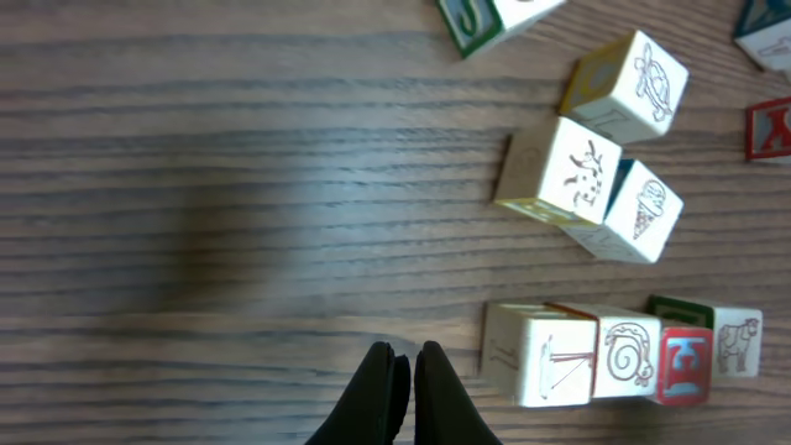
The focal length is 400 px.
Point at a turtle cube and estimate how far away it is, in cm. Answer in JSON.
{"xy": [630, 80], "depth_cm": 14.8}
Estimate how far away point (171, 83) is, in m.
0.127
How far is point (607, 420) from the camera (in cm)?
18.5
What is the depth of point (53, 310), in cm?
11.8
